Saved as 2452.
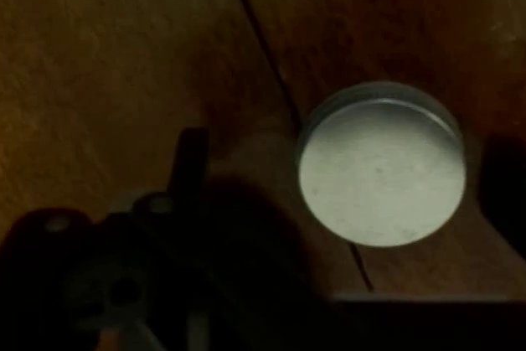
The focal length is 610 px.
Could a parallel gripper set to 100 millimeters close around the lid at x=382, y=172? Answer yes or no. Yes.
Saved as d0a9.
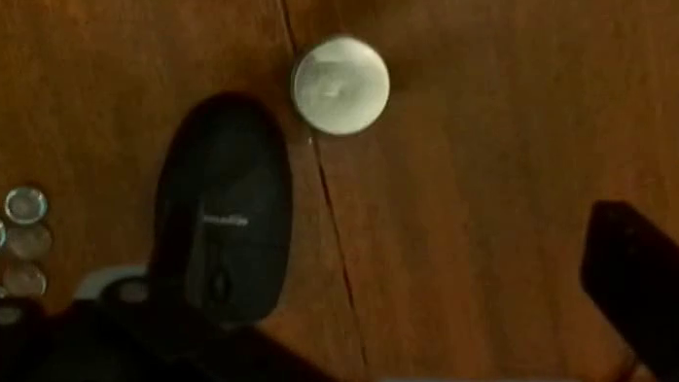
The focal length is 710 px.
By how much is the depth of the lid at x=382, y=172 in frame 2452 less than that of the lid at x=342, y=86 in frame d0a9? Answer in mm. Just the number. 155
